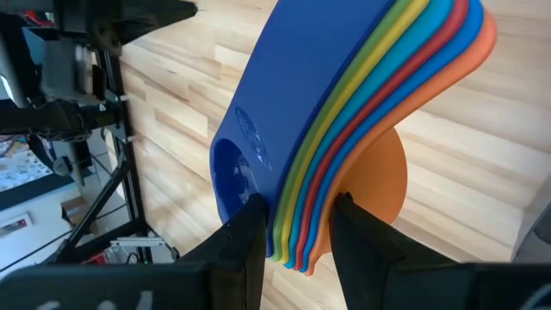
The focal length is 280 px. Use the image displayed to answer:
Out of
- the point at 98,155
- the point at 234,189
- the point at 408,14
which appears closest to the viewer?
the point at 408,14

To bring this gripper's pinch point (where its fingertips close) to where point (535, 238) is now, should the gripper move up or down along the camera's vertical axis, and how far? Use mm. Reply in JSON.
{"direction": "down", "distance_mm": 47}

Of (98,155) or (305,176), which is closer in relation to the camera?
(305,176)

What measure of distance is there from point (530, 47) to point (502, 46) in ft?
0.051

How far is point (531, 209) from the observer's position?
22.3cm

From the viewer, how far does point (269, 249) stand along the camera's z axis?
4.20 inches

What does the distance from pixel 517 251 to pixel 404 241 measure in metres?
0.254

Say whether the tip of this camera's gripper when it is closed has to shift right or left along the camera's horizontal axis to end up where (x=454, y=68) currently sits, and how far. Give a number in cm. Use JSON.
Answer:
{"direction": "right", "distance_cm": 3.5}

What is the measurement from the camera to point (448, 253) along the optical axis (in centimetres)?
27.9

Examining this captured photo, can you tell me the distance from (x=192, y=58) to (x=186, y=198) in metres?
0.314

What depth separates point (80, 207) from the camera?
4.773 meters

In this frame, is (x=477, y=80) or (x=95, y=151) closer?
(x=477, y=80)

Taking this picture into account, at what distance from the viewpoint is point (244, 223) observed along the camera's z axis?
3.07 inches

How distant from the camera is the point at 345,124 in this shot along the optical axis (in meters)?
0.082

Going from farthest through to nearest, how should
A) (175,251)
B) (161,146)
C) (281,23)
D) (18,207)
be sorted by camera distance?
(18,207)
(175,251)
(161,146)
(281,23)

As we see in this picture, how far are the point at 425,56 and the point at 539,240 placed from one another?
25.6cm

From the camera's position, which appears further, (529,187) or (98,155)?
(98,155)

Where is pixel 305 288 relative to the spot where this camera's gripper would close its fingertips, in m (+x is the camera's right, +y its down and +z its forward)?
(0.041, 0.191, 0.340)

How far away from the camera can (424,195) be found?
0.902 ft

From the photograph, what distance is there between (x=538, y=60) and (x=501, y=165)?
3.20 inches

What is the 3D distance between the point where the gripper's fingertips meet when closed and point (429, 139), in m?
0.202

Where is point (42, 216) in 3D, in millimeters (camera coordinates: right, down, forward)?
(-3802, 957, 4572)

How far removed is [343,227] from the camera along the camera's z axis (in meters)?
0.086

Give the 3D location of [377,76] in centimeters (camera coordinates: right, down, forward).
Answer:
(2.7, -2.2, 7.3)

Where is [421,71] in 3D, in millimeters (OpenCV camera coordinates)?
(38, -22, 71)

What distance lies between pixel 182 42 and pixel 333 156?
438 millimetres

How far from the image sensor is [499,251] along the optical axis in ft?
0.812
